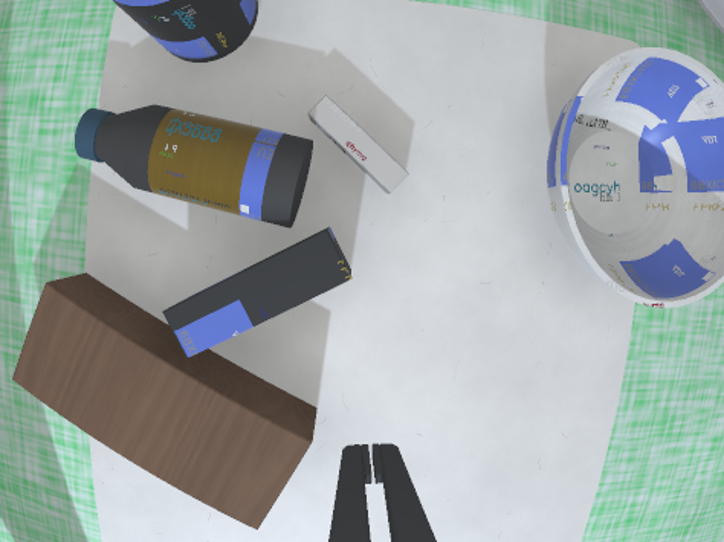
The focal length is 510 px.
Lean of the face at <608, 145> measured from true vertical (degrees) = 90°
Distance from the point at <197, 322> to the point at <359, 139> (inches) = 5.0 inches
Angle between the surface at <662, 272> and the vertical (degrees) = 26°
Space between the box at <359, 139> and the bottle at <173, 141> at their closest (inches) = 0.4 inches
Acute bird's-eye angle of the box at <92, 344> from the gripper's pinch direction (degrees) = 30°
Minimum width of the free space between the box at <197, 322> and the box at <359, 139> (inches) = 1.4 inches
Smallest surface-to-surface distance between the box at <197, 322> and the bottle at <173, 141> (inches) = 0.3 inches
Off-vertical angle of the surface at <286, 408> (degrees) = 0°
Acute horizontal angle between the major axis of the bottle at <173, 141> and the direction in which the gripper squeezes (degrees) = 15°
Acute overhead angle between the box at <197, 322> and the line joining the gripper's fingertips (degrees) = 26°
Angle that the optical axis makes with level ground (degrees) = 83°
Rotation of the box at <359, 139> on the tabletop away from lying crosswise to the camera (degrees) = 44°
